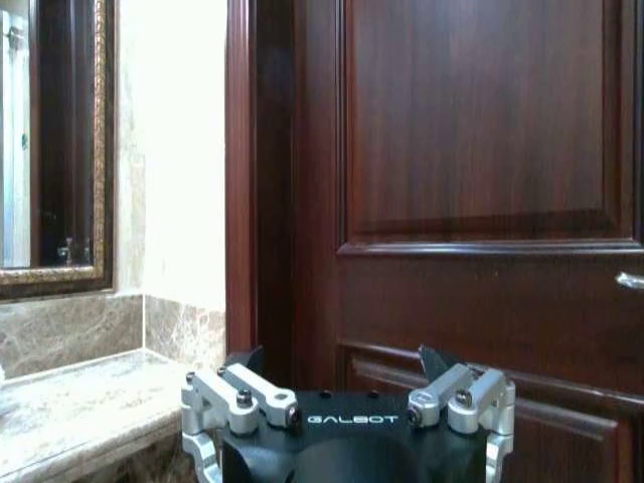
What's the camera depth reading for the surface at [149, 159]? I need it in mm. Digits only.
922
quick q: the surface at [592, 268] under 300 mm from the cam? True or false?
False.
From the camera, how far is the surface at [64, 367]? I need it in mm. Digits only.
749
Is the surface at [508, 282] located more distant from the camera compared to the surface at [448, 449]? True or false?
True.
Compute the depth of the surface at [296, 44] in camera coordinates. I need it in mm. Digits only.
718
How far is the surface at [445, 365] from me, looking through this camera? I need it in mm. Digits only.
171
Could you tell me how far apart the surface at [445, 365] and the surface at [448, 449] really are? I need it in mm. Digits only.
55
